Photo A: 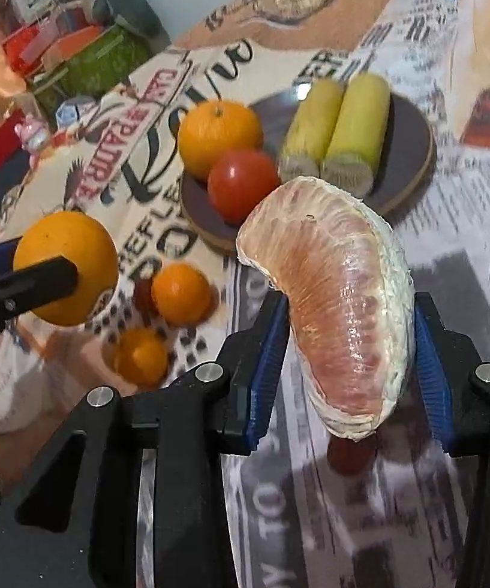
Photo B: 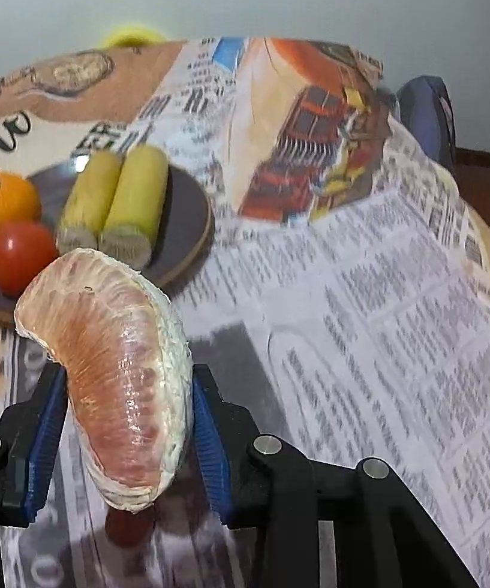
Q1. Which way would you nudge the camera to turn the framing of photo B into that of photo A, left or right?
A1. left

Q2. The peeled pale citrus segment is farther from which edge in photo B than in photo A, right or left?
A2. right

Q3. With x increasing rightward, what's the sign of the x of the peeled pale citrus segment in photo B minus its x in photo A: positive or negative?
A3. negative

